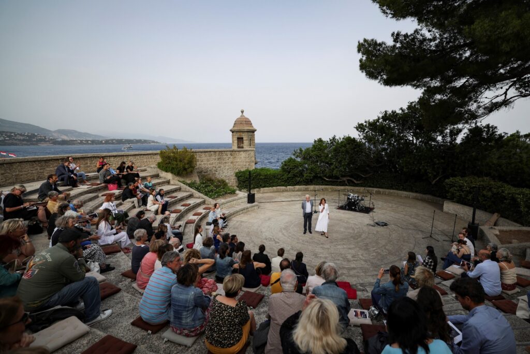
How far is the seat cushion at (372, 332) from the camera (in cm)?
368.8
